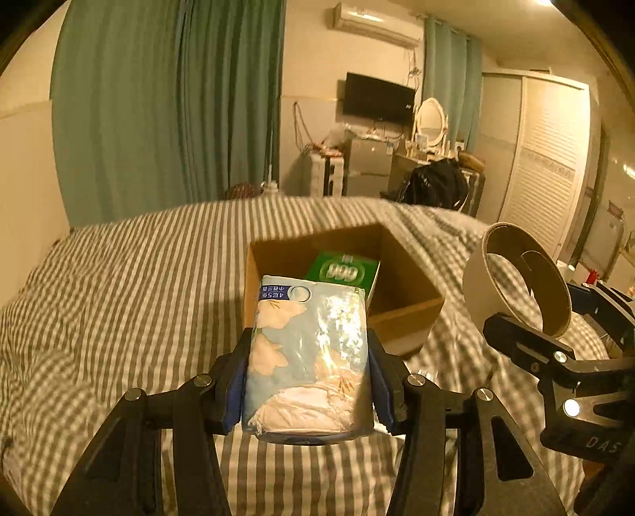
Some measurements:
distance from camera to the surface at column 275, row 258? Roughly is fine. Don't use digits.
Thirty-eight centimetres

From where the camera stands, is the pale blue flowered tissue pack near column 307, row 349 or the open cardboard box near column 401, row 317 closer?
The pale blue flowered tissue pack

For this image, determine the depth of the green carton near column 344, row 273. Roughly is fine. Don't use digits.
Thirty-three centimetres

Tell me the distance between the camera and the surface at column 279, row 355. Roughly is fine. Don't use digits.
Nine centimetres

